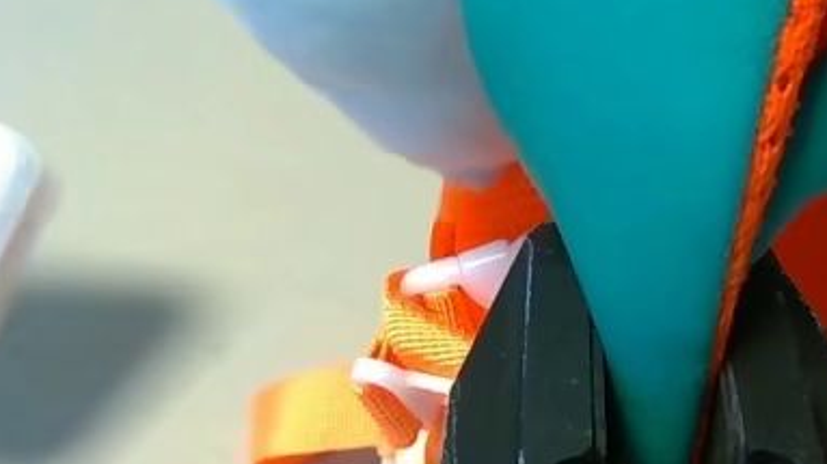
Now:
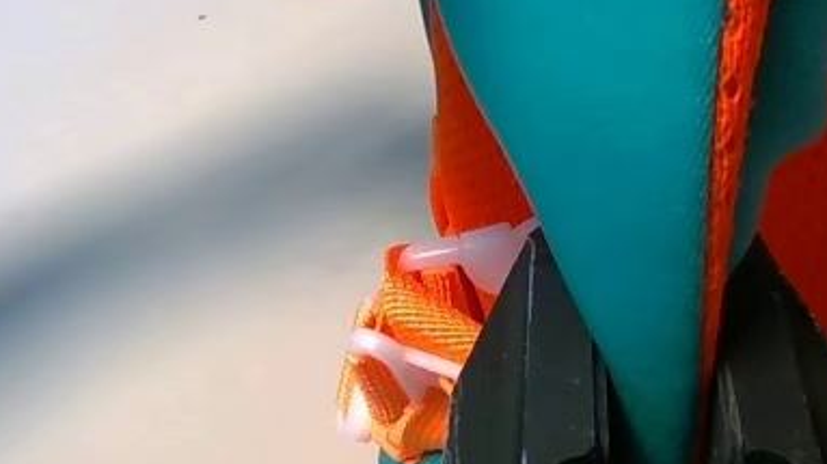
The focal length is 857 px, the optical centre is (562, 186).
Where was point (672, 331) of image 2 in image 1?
moved
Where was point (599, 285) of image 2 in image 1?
moved
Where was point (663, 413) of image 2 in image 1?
moved
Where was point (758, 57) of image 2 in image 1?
on the gripper
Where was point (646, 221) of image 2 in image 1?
moved
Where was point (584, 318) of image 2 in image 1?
on the gripper
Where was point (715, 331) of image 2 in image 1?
on the gripper
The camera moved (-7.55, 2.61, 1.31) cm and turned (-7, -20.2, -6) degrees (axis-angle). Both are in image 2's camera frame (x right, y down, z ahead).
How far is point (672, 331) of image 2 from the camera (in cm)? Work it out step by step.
In image 1: it moved, so can't triangulate
Depth ≈ 8.8 cm
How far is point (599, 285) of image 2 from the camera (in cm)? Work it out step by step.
In image 1: it moved, so can't triangulate
Depth ≈ 9.0 cm
